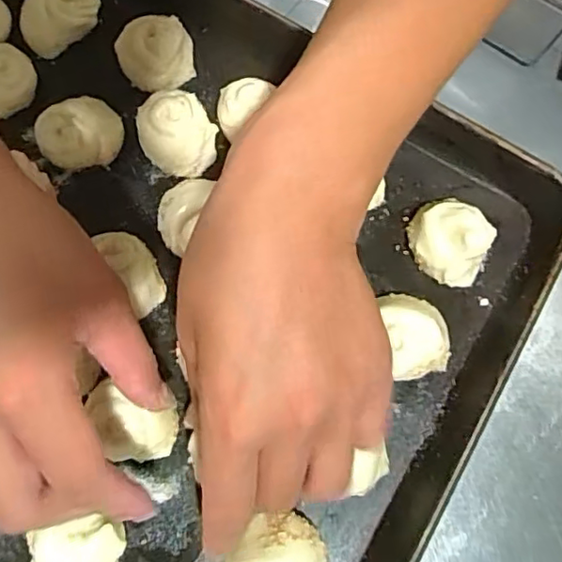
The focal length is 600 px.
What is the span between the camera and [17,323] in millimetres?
201

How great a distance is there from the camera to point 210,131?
1.116 feet

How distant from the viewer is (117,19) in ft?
1.21

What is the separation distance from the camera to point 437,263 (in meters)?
0.33

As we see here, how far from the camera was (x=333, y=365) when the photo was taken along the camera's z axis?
21.7 cm

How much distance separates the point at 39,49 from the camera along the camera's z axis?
350 mm

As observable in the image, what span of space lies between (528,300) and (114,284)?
0.21 m

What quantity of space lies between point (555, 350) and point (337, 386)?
183mm

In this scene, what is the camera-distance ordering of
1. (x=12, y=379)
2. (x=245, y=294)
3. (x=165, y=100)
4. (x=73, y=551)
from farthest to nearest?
(x=165, y=100) → (x=73, y=551) → (x=245, y=294) → (x=12, y=379)

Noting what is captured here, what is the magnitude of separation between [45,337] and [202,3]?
25.0 cm

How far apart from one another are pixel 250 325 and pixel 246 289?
0.042ft

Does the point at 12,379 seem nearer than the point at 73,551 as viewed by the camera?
Yes

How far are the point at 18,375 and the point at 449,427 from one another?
205 mm

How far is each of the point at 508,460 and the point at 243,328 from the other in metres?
0.19

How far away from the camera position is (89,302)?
0.742ft

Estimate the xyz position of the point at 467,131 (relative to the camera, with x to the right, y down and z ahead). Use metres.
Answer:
(0.105, -0.085, 0.343)

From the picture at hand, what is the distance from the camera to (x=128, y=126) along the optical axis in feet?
1.13

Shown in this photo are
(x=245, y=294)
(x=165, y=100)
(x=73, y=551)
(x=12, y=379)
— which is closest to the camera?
(x=12, y=379)

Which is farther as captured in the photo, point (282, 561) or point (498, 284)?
point (498, 284)

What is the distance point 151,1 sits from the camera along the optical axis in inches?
14.55

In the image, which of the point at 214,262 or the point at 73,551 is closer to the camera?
the point at 214,262

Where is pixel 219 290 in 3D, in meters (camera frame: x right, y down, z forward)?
(-0.023, 0.003, 0.218)

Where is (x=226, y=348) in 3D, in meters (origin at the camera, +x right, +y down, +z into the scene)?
(-0.019, 0.023, 0.212)
